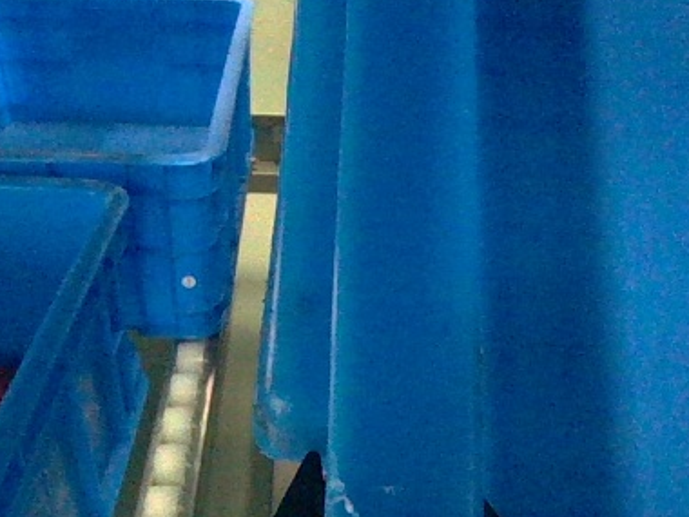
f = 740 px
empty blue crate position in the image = <44, 111>
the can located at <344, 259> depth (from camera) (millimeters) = Can not found
